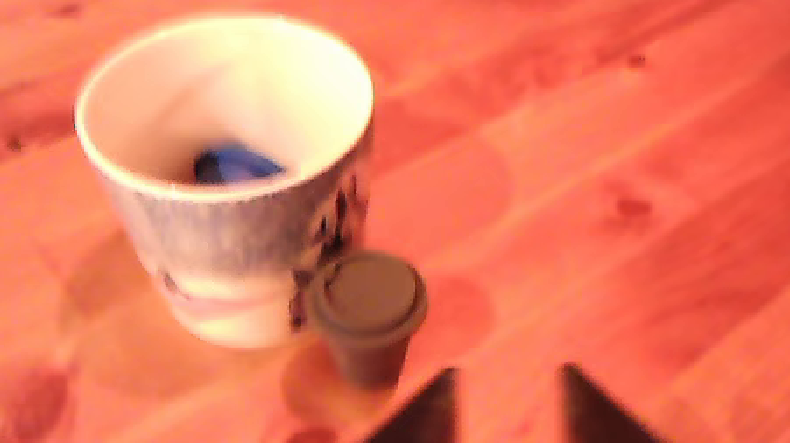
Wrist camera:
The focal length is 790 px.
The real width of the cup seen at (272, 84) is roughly 78 millimetres.
